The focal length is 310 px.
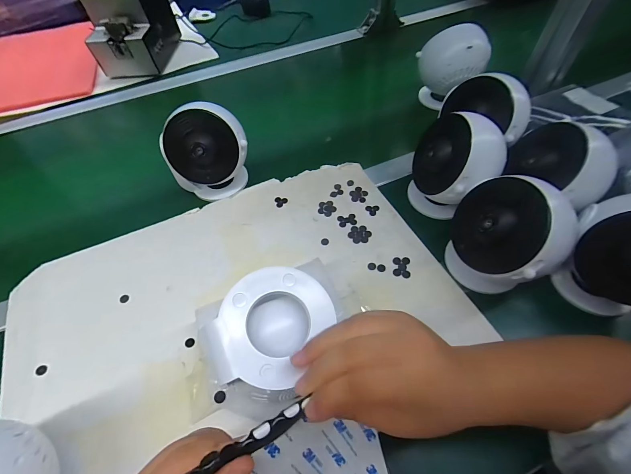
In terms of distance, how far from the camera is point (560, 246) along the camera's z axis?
277 millimetres

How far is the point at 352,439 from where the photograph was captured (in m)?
0.222

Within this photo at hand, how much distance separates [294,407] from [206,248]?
283mm

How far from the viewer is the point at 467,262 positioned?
1.074 ft

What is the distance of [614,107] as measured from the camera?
0.432 m

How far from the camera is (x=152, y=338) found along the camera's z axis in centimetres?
35.5

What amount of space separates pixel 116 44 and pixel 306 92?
0.707 metres

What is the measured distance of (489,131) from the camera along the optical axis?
1.184ft

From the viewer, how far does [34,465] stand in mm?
226

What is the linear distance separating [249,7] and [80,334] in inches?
36.23

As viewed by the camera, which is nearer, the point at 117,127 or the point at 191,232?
the point at 191,232

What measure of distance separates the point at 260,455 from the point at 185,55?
84.7 cm

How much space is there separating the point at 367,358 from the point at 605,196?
34.7 cm

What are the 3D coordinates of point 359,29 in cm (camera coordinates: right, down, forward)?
(10.8, -51.2, 76.2)

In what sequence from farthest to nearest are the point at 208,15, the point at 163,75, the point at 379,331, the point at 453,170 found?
1. the point at 208,15
2. the point at 163,75
3. the point at 453,170
4. the point at 379,331

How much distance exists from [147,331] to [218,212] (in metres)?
0.177

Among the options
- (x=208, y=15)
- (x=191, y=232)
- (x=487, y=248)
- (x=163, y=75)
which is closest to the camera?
(x=487, y=248)

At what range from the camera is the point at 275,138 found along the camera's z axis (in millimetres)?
1357

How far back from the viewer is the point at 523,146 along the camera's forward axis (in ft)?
1.254

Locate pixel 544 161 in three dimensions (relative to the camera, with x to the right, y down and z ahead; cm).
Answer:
(26.0, -8.6, 35.1)

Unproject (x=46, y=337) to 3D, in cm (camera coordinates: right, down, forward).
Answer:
(-30.5, 11.4, 35.0)

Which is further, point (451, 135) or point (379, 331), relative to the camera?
point (451, 135)

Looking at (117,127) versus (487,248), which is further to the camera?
(117,127)
